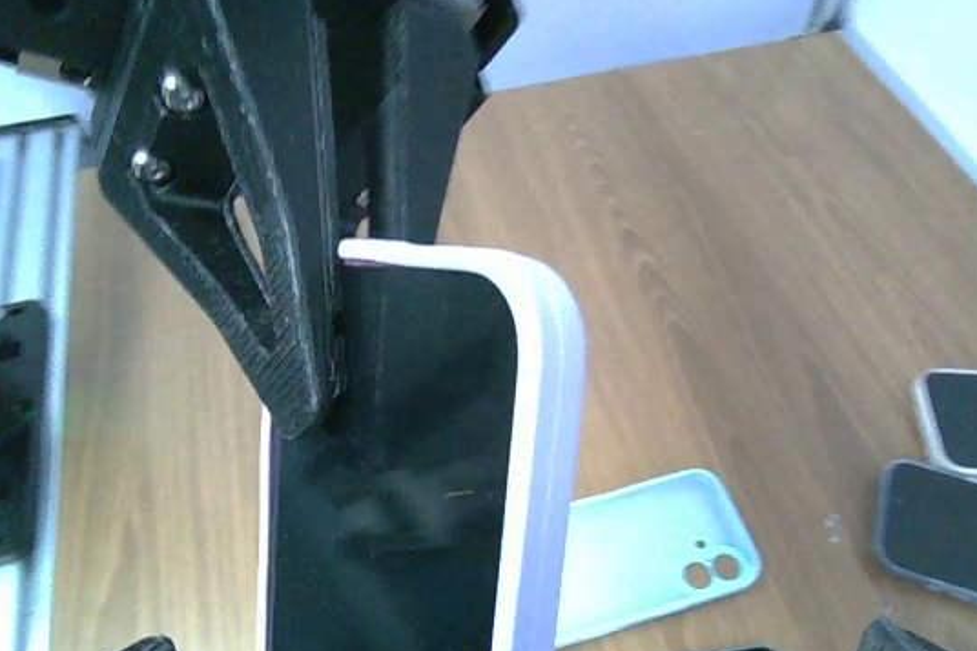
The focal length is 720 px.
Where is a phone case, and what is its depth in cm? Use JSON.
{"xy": [637, 537], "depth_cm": 40.9}
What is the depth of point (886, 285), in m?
0.512
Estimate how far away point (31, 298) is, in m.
0.511
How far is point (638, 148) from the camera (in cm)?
59.1
